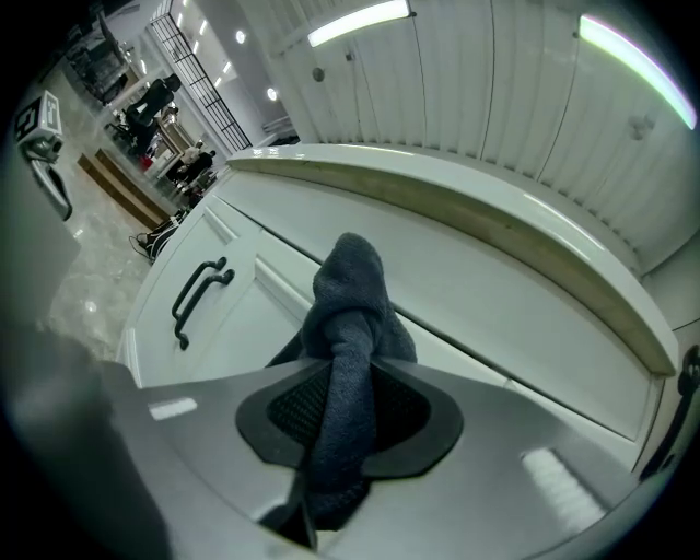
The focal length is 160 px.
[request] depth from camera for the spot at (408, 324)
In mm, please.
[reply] 109 millimeters
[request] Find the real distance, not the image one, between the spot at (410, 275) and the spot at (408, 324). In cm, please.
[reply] 3.8 centimeters
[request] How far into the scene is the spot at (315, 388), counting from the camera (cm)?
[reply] 7.7 centimeters
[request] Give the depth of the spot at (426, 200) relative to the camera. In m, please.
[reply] 0.130 meters
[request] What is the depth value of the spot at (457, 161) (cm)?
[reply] 145.7 centimeters
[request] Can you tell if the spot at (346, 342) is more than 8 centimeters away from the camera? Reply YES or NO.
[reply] YES
